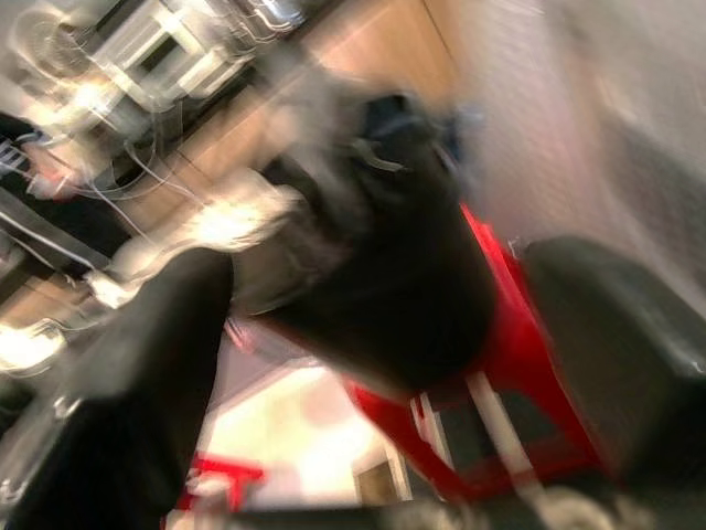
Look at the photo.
camera to the surface at (594, 255) distance pls

8.0 cm.

Give me the depth of the red stool located at (519, 363).

51.9 cm.

How far does the camera sit from the surface at (266, 233)?

23.7 cm.

